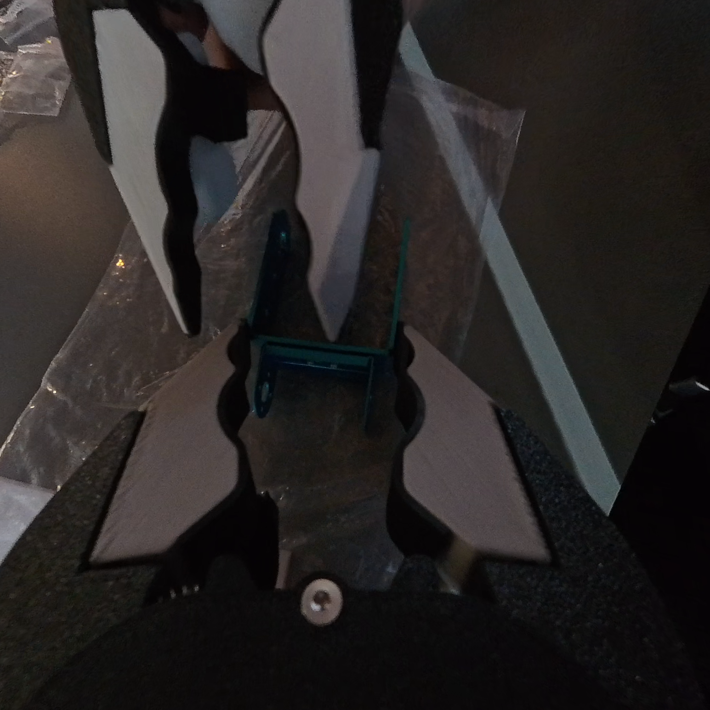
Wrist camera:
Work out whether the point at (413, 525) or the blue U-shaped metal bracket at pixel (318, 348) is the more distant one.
blue U-shaped metal bracket at pixel (318, 348)
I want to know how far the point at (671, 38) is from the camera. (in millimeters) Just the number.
206
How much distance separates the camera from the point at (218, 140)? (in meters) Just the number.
0.141
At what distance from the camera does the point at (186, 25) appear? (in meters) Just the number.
0.127
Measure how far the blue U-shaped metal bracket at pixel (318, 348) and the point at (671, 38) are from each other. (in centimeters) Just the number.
24.6
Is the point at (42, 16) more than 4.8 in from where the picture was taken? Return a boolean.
true
